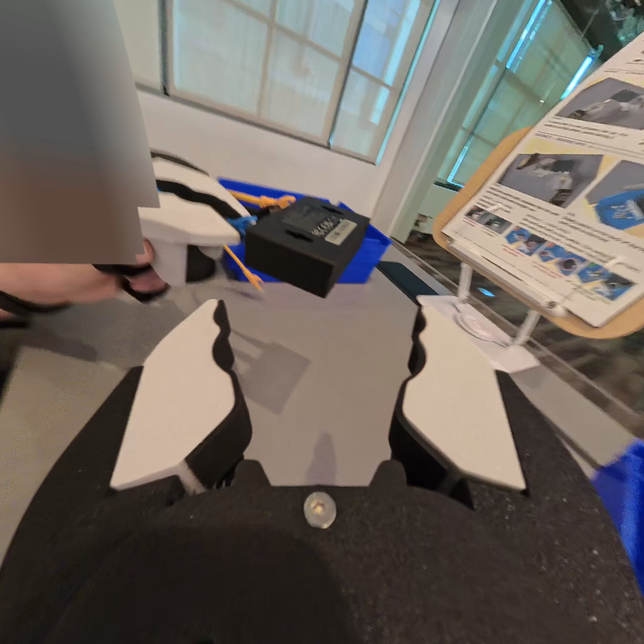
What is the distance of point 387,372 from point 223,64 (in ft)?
9.697

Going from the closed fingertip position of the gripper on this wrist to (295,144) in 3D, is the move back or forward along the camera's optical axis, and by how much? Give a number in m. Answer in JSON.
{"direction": "forward", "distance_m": 2.601}

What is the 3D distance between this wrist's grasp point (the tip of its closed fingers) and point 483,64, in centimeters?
405.3

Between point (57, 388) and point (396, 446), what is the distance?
290 mm

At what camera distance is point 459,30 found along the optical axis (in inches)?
102.42

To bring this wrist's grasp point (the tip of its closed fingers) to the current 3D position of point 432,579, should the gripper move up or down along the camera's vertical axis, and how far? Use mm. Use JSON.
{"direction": "down", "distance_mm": 49}

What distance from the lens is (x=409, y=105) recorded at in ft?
9.928

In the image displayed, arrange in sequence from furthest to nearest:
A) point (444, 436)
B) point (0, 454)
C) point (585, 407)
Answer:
point (585, 407)
point (0, 454)
point (444, 436)

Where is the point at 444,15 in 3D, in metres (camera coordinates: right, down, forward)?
(1.185, -2.967, 2.620)

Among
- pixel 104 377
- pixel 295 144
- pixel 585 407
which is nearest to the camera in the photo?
pixel 104 377

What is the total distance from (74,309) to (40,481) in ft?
0.615

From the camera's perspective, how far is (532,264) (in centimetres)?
41.0

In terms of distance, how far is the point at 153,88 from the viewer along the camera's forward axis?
2091 millimetres

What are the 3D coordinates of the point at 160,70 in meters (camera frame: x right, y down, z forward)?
(-1.224, -1.909, 2.052)

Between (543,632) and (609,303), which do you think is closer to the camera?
(543,632)

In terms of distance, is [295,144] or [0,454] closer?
[0,454]

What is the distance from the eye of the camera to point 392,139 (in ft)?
10.467

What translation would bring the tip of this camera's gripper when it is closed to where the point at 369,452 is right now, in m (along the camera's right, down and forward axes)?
(0.048, 0.142, 0.129)

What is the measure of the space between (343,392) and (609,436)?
443mm

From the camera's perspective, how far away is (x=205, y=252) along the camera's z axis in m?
0.211

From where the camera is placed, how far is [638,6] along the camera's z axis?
2625mm

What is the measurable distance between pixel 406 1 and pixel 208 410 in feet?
12.829

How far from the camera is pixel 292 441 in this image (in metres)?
0.256

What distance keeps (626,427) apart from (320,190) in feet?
10.904

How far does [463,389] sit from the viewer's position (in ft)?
0.258

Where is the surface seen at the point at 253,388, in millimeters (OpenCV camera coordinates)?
(-73, 71, 288)

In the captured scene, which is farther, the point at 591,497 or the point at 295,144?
the point at 295,144
